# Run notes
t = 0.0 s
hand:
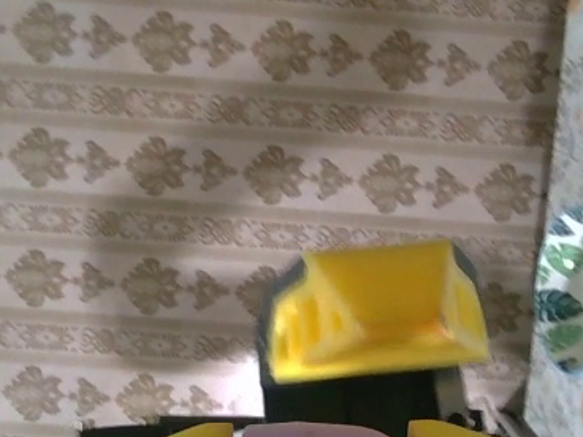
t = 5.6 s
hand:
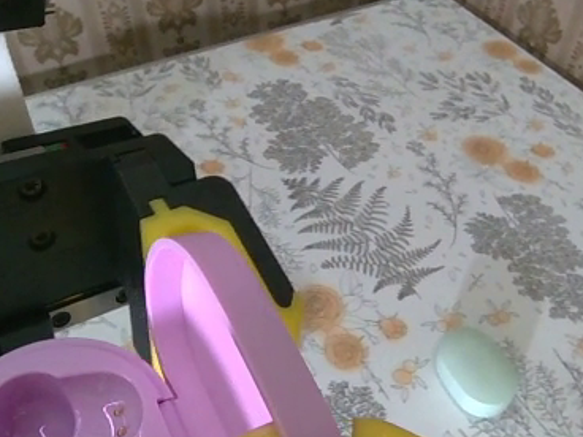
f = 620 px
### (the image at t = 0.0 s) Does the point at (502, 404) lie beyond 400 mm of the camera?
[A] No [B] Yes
[B] Yes

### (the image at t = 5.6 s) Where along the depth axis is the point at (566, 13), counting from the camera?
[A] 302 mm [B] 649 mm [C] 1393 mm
[B] 649 mm

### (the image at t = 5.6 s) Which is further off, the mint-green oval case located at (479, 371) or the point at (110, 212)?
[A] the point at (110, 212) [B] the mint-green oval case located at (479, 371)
[B] the mint-green oval case located at (479, 371)

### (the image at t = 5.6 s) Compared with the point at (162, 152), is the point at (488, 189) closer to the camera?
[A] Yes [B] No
[B] No

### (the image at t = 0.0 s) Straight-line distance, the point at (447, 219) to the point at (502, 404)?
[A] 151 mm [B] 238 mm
[B] 238 mm

